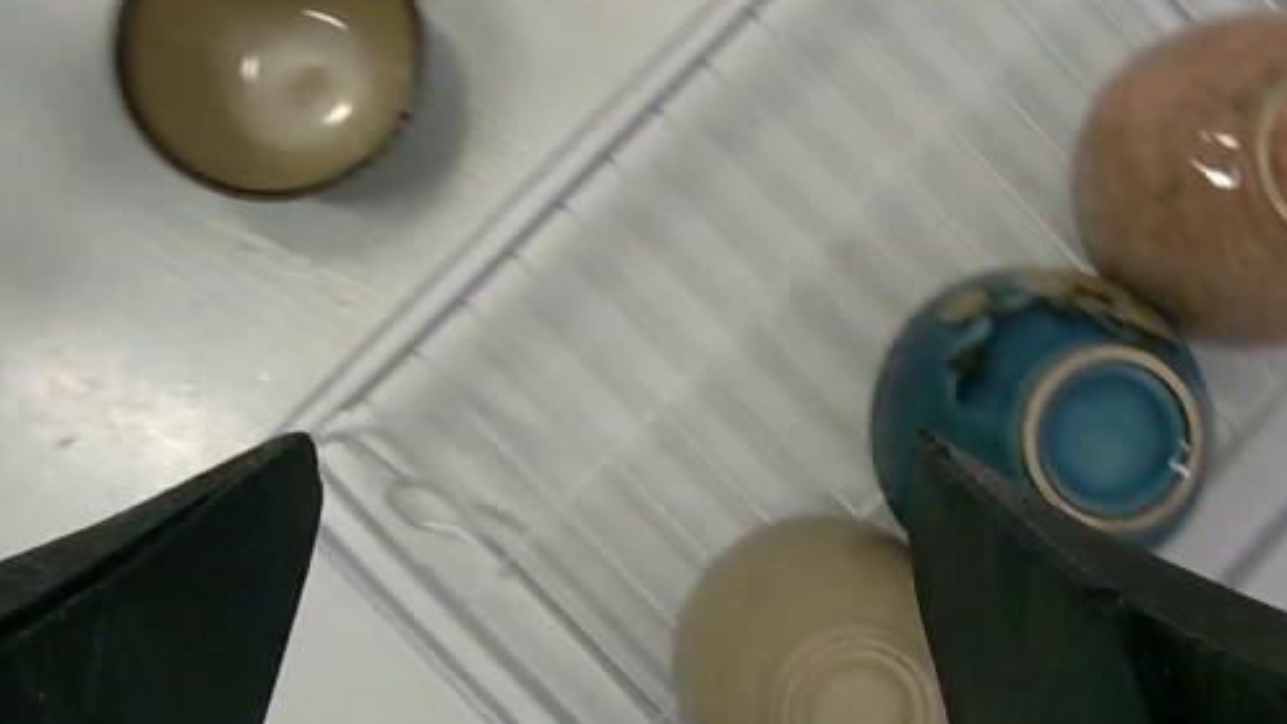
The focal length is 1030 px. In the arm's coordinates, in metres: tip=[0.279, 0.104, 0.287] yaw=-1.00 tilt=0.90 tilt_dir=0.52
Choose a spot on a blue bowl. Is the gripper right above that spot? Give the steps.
Blue bowl: at (1043, 371)
Where the gripper would land: (593, 395)
Offset right in the picture: about 0.144 m
Offset up in the picture: about 0.011 m
Picture right, in the arm's axes = (cos(yaw), sin(yaw)) = (cos(-1.00), sin(-1.00)) = (0.540, -0.841)
Picture up, in the arm's axes = (-sin(yaw), cos(yaw)) = (0.841, 0.540)
Move = offset right * picture right + offset up * picture up = 0.144 * (0.540, -0.841) + 0.011 * (0.841, 0.540) = (0.087, -0.115) m
Goal = tip + move = (0.279, 0.104) + (0.087, -0.115) = (0.366, -0.011) m
Length of the move = sqrt(0.087^2 + (-0.115)^2) = 0.144 m
Lined up (within 0.02 m)? 0.144 >= 0.02, so no
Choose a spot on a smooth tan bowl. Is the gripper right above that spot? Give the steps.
Smooth tan bowl: at (806, 675)
Where the gripper would land: (593, 395)
Offset right in the picture: about 0.068 m
Offset up in the picture: about -0.088 m
Picture right, in the arm's axes = (cos(yaw), sin(yaw)) = (cos(-1.00), sin(-1.00)) = (0.540, -0.841)
Picture up, in the arm's axes = (-sin(yaw), cos(yaw)) = (0.841, 0.540)
Move = offset right * picture right + offset up * picture up = 0.068 * (0.540, -0.841) + (-0.088) * (0.841, 0.540) = (-0.037, -0.105) m
Goal = tip + move = (0.279, 0.104) + (-0.037, -0.105) = (0.242, -0.001) m
Length of the move = sqrt((-0.037)^2 + (-0.105)^2) = 0.111 m
Lined up (within 0.02 m)? 0.111 >= 0.02, so no
